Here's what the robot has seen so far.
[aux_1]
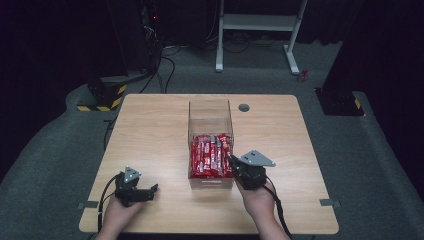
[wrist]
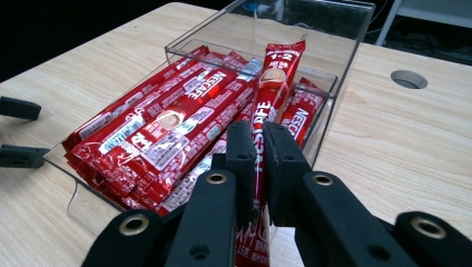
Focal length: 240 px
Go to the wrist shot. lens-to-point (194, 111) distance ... 0.165 metres
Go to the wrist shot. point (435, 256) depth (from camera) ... 0.049 metres
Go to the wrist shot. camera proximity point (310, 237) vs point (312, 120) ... point (310, 237)
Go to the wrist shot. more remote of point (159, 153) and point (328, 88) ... point (328, 88)
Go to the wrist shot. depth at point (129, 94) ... 0.185 metres
